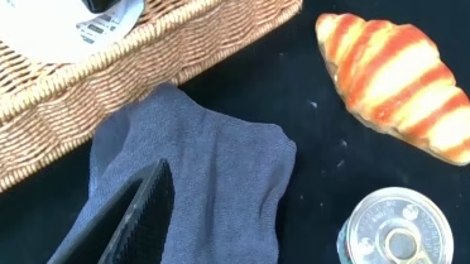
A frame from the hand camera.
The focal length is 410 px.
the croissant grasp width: 7.2 cm.
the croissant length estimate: 12.0 cm.
